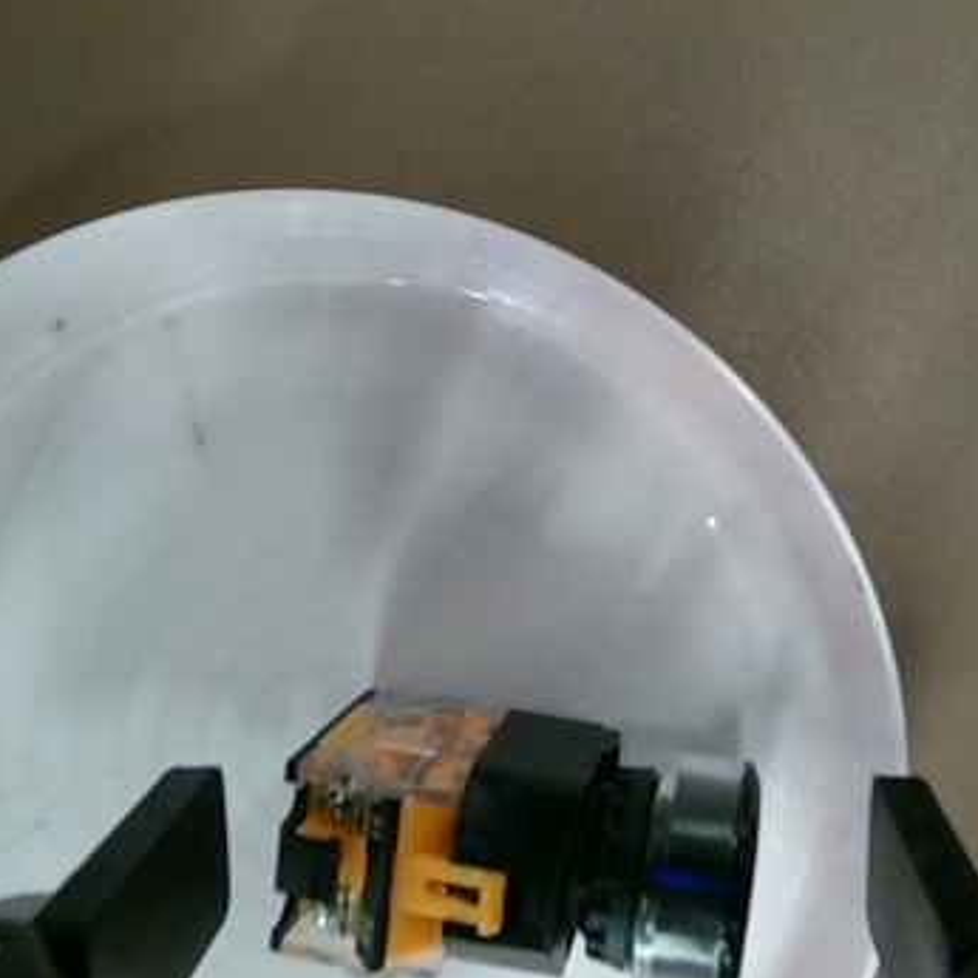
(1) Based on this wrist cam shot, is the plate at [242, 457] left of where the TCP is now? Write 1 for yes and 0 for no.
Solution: 1
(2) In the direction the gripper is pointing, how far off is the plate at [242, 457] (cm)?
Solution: In the gripper's forward direction, the gap from the tips to the plate at [242, 457] measures 1.8 centimetres.
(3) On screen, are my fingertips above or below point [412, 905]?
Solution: The fingertips appear above point [412, 905] in the image.
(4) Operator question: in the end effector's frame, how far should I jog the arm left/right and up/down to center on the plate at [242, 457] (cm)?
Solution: Aligning the claw with the plate at [242, 457] in the gripper frame takes 5.1 centimetres left and 4.9 centimetres up.
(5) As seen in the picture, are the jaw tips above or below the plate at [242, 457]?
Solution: The jaw tips appear below the plate at [242, 457] in the picture.
